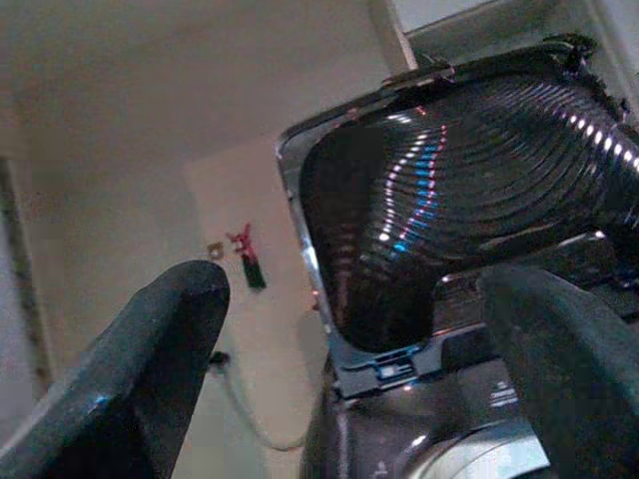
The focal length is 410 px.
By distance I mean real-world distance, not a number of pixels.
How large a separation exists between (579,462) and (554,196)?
1.721ft

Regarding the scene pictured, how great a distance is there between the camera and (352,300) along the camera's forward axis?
533 millimetres

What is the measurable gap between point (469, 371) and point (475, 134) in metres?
0.319

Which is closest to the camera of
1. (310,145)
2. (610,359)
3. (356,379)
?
(610,359)

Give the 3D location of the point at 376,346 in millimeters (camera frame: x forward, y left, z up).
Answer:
(532, -71, -139)

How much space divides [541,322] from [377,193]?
48.4 cm

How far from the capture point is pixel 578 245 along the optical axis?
52.3cm

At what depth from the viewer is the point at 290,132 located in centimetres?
61.6

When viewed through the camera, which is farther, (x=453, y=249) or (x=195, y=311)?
(x=453, y=249)

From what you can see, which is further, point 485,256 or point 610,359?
point 485,256

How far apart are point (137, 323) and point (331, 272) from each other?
1.576 feet

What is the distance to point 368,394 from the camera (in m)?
0.518

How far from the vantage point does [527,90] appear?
566 mm

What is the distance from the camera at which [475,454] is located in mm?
493

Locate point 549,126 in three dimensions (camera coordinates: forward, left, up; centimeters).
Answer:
(53.7, -30.2, 15.2)

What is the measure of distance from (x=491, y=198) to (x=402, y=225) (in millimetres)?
123

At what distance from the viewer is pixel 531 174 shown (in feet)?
1.741

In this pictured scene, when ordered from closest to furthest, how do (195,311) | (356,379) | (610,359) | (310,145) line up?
(610,359) < (195,311) < (356,379) < (310,145)

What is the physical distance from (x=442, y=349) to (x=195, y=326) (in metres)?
0.496

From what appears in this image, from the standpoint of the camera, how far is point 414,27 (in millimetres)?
1156

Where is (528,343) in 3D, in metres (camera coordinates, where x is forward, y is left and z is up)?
(0.083, -0.042, -0.021)

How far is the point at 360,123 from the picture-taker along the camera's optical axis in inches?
23.69

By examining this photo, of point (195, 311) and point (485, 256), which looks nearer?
point (195, 311)
